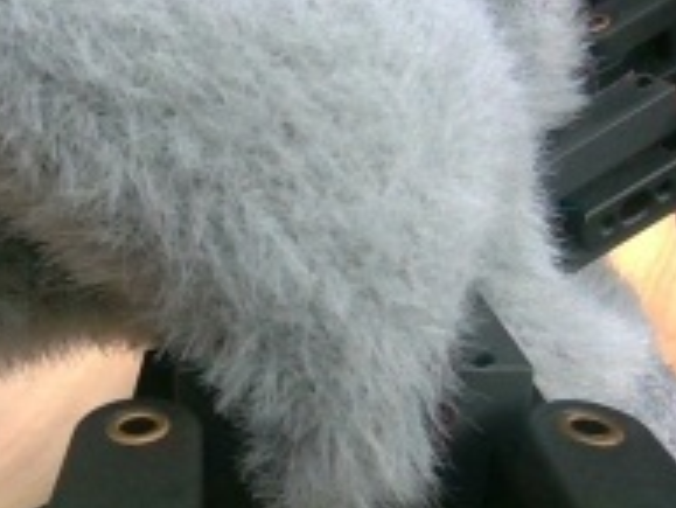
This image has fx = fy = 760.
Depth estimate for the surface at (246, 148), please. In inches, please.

It's about 2.8 in away.

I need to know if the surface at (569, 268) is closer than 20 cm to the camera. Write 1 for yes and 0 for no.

1

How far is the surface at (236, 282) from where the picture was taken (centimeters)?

The camera is 7.3 cm from the surface at (236, 282).

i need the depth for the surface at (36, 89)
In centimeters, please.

Depth: 6.6 cm.

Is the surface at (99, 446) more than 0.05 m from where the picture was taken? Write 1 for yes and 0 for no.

1

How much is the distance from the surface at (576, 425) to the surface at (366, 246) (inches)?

Somewhere around 1.0 in.

